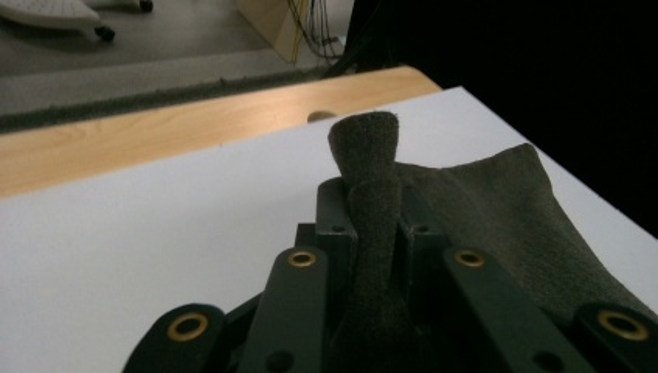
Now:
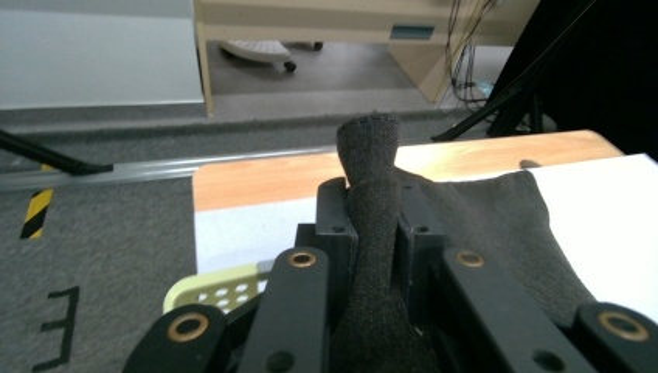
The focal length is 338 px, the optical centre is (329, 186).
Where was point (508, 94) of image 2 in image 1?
[360, 44]
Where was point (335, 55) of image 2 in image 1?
[171, 17]
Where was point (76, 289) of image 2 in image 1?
out of view
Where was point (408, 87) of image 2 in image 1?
[263, 48]
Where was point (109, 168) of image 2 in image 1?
out of view
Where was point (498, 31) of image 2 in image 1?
out of view
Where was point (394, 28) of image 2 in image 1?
out of view
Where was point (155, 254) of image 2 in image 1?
out of view
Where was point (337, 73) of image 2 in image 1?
[173, 39]
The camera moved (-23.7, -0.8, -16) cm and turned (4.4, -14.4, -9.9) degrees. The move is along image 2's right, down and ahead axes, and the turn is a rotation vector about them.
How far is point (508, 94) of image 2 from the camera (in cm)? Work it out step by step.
Match in image 1: (360, 44)
Lens distortion: small
Corrected for the turn = (360, 44) rotated by (-4.4, 14.4, 9.9) degrees = (470, 81)
Parallax in x = 470 - 508 = -38 px
Pixels from centre = 470 - 329 = 141 px
Depth = (focal length · move right - pixels from centre · move ahead) / parallax = (338 · (-23.7) - 141 · (-16)) / (-38) = (-8010.6 - (-2256)) / (-38) = -5754.6 / (-38) = 151.4 cm
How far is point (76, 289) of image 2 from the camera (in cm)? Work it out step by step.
Match in image 1: out of view, so can't triangulate
Depth ≈ 89.0 cm
